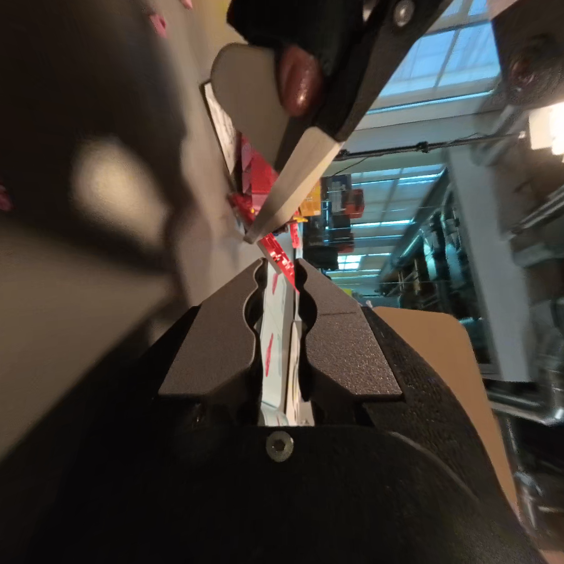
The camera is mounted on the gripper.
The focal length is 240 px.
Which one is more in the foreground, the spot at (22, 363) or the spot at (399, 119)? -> It's the spot at (22, 363).
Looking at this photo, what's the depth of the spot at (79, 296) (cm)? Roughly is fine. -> It's about 7 centimeters away.
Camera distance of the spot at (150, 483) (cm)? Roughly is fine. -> It's 4 centimeters away.
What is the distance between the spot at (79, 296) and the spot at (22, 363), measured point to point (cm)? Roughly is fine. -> Just about 2 centimeters.
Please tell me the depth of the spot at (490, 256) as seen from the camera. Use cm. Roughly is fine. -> It's 270 centimeters away.
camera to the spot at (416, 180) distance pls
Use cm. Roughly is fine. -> Estimated at 435 centimeters.
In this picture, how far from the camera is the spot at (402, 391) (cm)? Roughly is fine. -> 6 centimeters or so.
